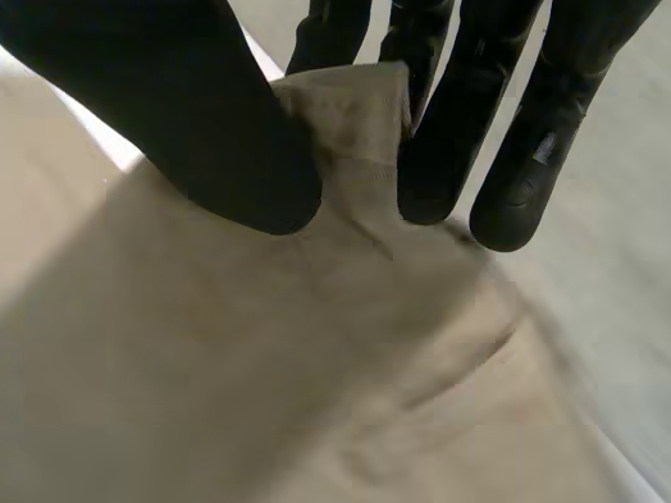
### Guess how far the point at [573, 152] is from the lens. Use inches.
22.2 in

### What distance separates the point at [663, 280] from the camera? Use inches.
21.3 in

### From this vantage point, how far off is the point at [576, 359]? Use inches.
23.7 in

### Looking at this photo, what's the depth of the point at [654, 415]? Use inches.
22.4 in

### Depth reading at the point at [602, 263]? Use inches.
22.4 in

